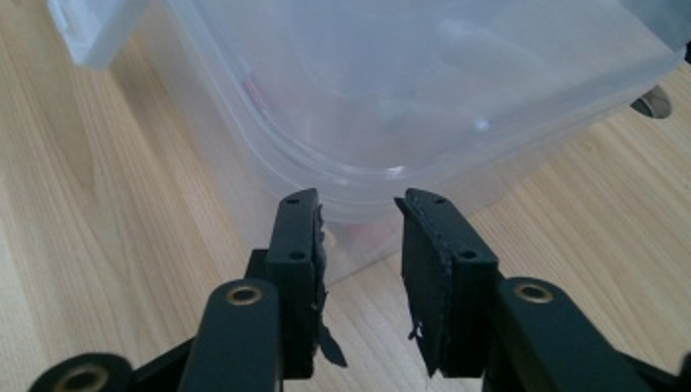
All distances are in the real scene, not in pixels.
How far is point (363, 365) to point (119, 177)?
About 15.1 cm.
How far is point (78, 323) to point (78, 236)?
About 4.1 cm.
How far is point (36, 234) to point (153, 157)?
About 6.4 cm.
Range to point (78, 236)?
About 19.4 cm.
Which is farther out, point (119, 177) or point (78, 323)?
Point (119, 177).
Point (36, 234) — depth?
About 19.0 cm.
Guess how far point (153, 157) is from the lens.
About 22.2 cm.
